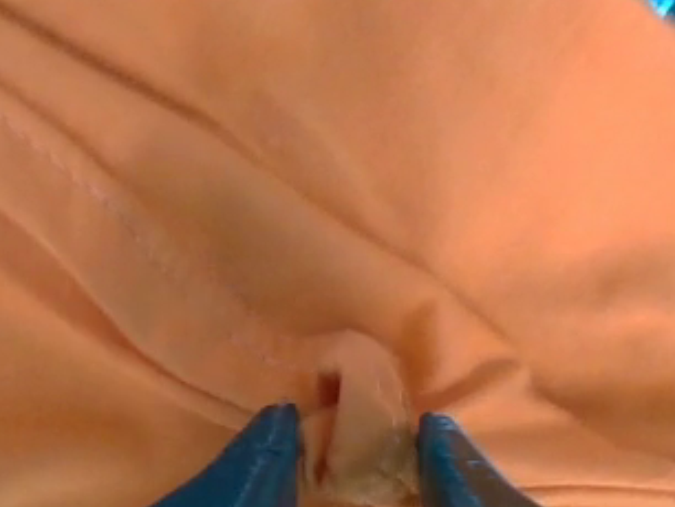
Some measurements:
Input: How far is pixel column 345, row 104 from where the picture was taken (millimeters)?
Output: 156 mm
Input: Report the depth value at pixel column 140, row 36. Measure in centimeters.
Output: 14.6 cm
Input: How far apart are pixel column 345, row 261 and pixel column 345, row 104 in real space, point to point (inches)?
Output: 1.1 in
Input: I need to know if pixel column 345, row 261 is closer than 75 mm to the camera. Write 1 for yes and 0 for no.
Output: 0
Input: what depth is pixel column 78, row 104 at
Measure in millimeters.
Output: 145 mm
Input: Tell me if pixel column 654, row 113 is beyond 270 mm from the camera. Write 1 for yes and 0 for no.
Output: 0
